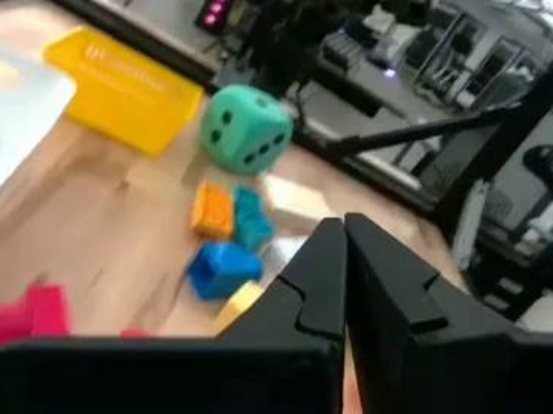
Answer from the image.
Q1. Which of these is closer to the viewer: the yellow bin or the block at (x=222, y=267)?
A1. the block

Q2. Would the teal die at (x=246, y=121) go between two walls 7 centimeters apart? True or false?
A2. false

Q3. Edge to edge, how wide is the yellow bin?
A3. 14.3 centimeters

